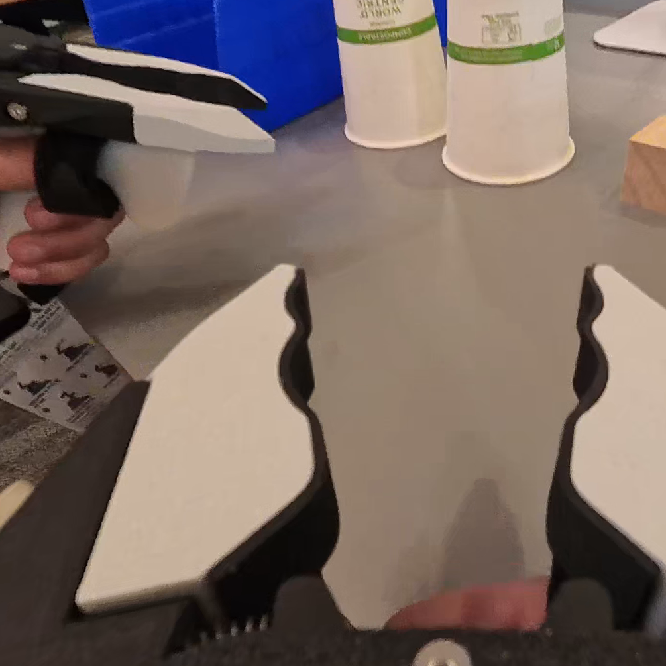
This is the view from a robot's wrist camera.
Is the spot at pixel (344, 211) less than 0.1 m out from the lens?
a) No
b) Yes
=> a
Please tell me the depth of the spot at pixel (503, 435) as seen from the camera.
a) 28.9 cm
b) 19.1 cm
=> b
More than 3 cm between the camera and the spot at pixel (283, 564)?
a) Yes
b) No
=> a
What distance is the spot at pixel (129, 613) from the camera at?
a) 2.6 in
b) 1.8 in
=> a
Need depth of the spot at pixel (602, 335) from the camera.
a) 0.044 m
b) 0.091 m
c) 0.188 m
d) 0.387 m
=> b
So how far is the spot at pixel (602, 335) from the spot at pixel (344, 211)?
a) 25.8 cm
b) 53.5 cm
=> a
